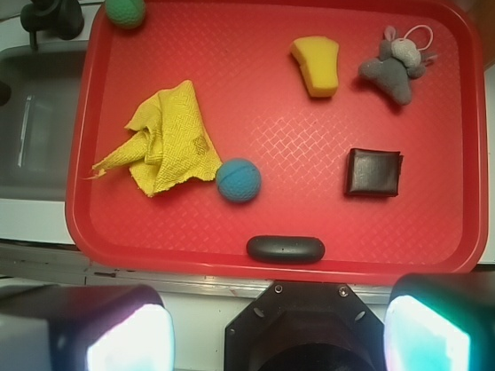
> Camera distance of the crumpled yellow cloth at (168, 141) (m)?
About 0.266 m from the camera.
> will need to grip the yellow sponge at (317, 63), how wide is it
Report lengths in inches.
Around 1.5 in across.
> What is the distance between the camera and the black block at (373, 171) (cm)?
26.6 cm or so.
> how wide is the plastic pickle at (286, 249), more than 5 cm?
No
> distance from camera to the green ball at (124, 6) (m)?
That's 0.284 m.
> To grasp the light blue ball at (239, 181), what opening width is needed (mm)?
Probably around 39 mm.
